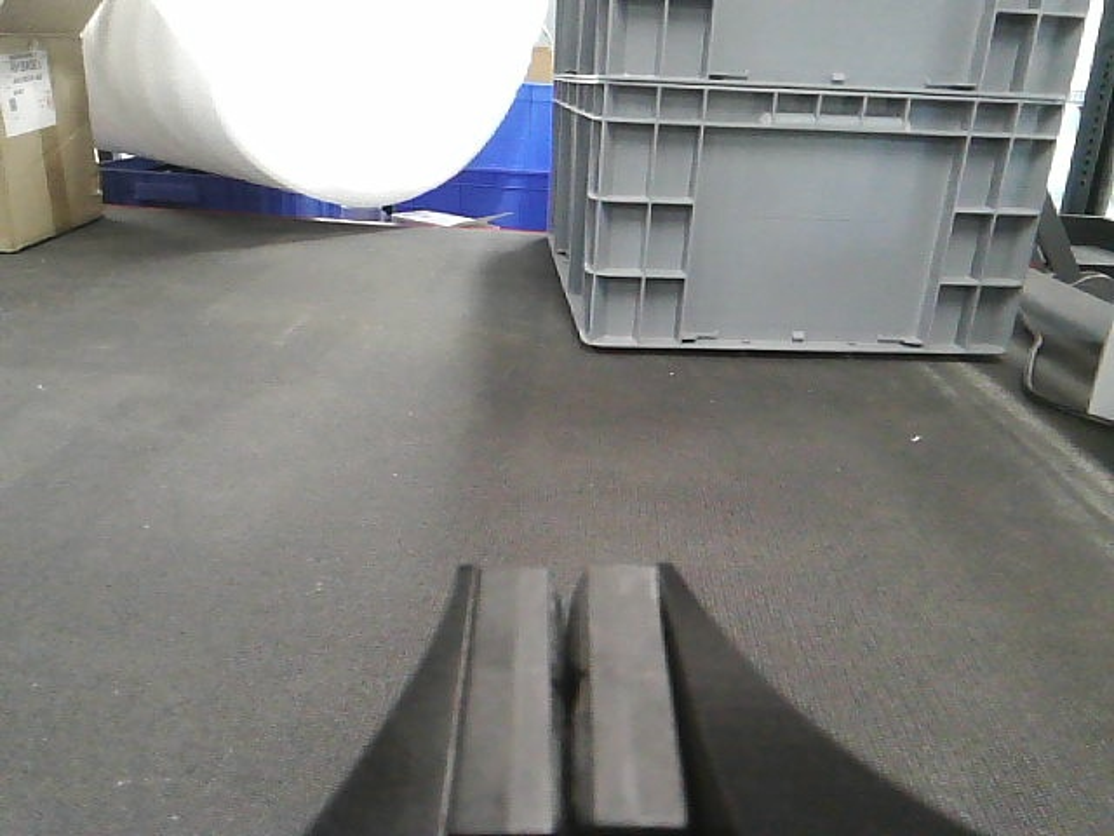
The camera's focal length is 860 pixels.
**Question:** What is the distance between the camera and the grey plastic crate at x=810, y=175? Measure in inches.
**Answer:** 29.2 in, roughly.

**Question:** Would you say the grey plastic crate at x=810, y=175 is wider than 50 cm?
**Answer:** No.

